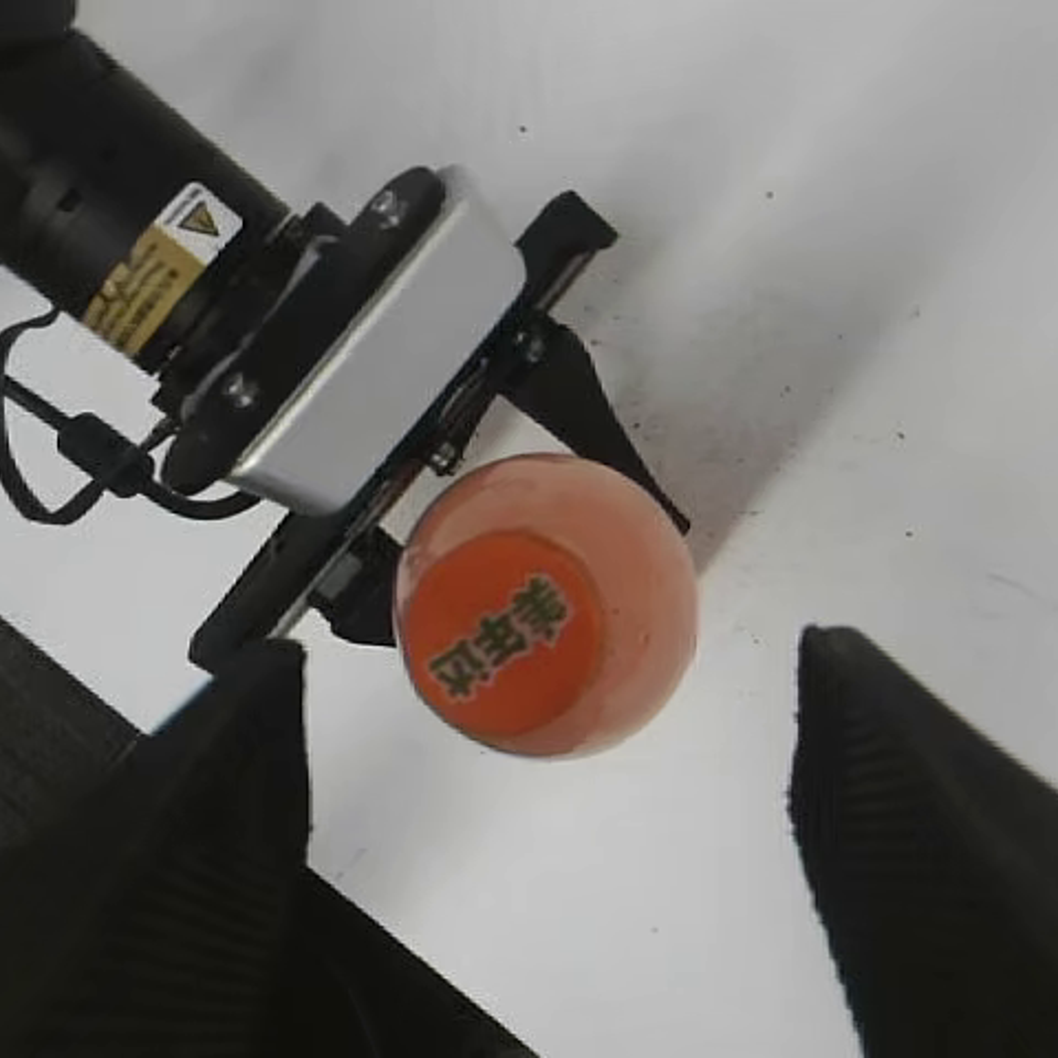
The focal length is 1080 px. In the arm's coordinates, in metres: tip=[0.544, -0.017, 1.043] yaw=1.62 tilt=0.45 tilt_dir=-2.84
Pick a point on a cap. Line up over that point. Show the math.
Cap: pixel (510, 624)
Spot straight below the gripper: (576, 671)
Gap right in the image: about -0.010 m
Gap up in the image: about 0.006 m
Image right, in the arm's axes = (cos(yaw), sin(yaw)) = (cos(1.62), sin(1.62)) = (-0.049, 0.999)
Image up, in the arm's axes = (-sin(yaw), cos(yaw)) = (-0.999, -0.049)
Move = gap right * image right + gap up * image up = -0.010 * (-0.049, 0.999) + 0.006 * (-0.999, -0.049) = (-0.006, -0.010) m
Goal = tip + move = (0.544, -0.017) + (-0.006, -0.010) = (0.538, -0.027) m
Length of the move = sqrt((-0.006)^2 + (-0.010)^2) = 0.012 m
Already lined up (within 0.02 m)? 0.012 < 0.02, so yes
